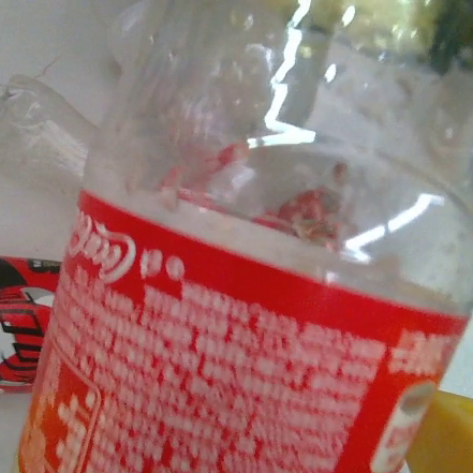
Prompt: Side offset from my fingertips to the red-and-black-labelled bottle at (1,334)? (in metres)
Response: left 0.083

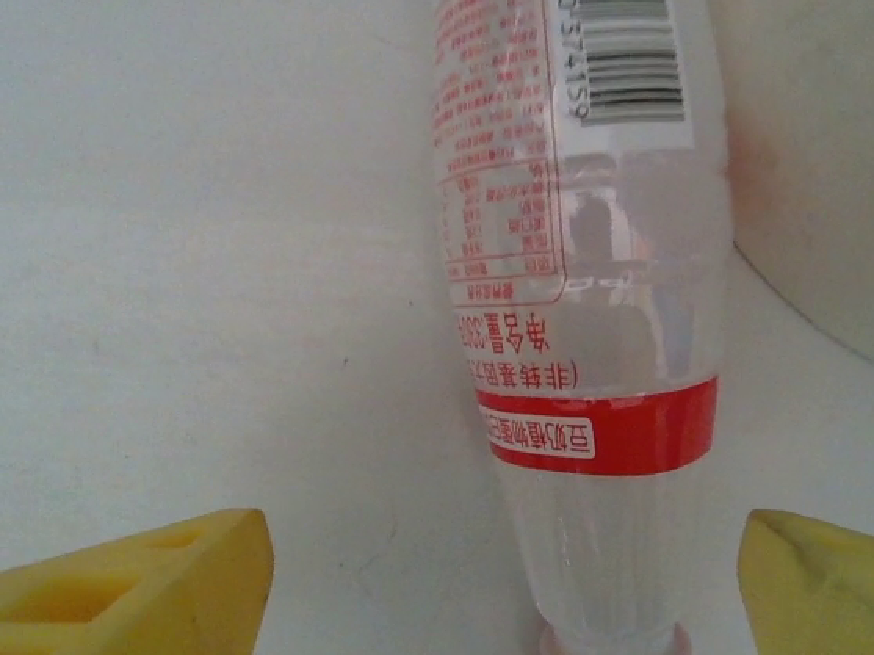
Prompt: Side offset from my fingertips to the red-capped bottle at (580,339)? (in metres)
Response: right 0.012

